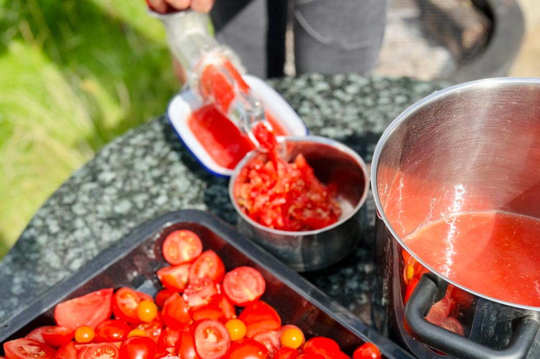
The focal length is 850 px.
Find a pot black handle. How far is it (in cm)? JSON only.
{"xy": [461, 343], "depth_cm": 68.6}
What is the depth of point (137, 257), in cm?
91.5
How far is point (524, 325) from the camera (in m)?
0.685
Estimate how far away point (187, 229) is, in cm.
92.0
